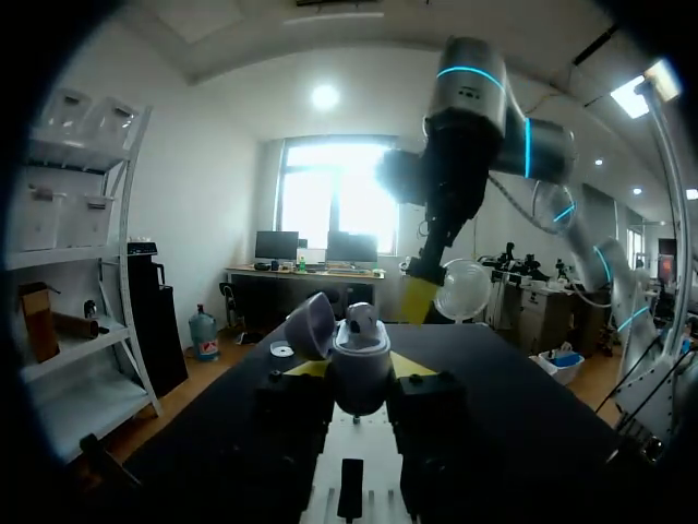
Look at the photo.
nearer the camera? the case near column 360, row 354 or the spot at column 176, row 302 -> the case near column 360, row 354
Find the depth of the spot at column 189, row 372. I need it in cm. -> 131 cm
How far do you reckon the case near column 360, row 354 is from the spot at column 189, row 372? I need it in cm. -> 200 cm
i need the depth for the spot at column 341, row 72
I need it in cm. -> 145 cm
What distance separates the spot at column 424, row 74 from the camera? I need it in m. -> 1.38 m
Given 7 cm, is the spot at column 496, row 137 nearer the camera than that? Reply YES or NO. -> NO
